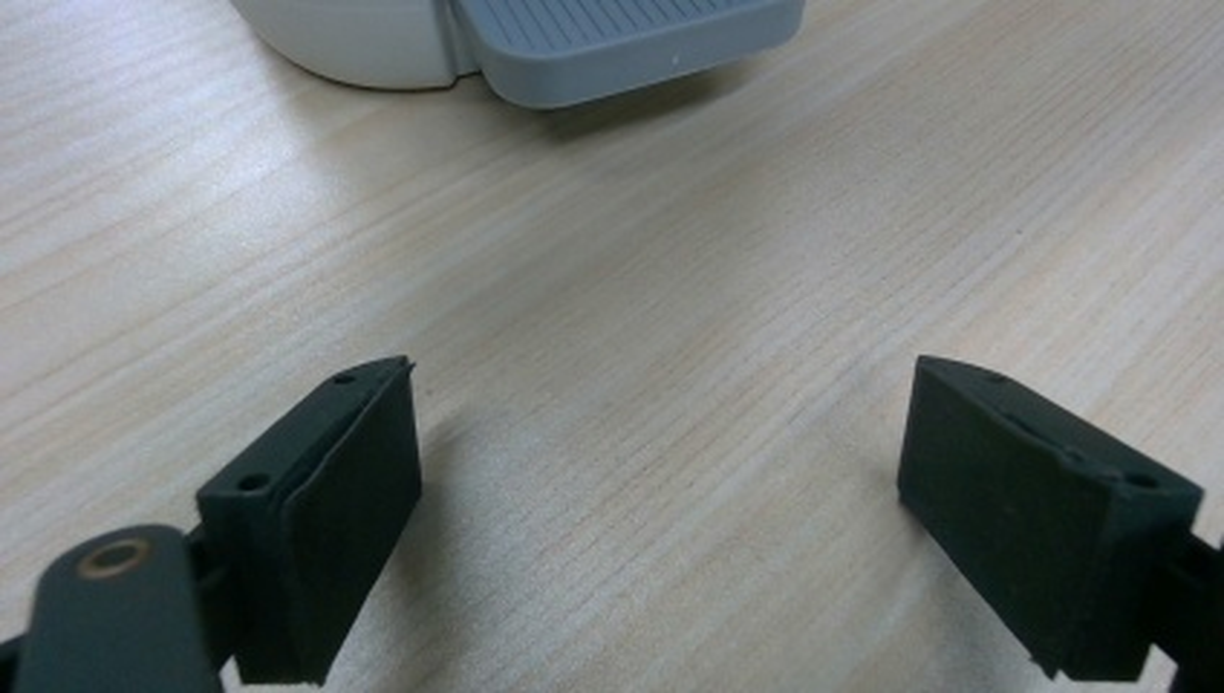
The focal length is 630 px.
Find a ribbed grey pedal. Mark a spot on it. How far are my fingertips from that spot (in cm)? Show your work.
Where the fingertips would meet: pixel (665, 388), depth ~ 11.4 cm
Ribbed grey pedal: pixel (567, 50), depth ~ 11.1 cm
Ahead = object depth - fingertip depth = 11.1 - 11.4 = -0.3 cm
Right of the fingertips ~ -1.8 cm
Down from the fingertips ~ -6.0 cm
Total distance = sqrt(ahead**2 + right**2 + down**2) = sqrt((-0.3)**2 + (-1.8)**2 + (-6.0)**2) = 6.3 cm
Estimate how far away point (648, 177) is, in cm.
13.5
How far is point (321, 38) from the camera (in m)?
0.132
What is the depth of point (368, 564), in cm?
7.4
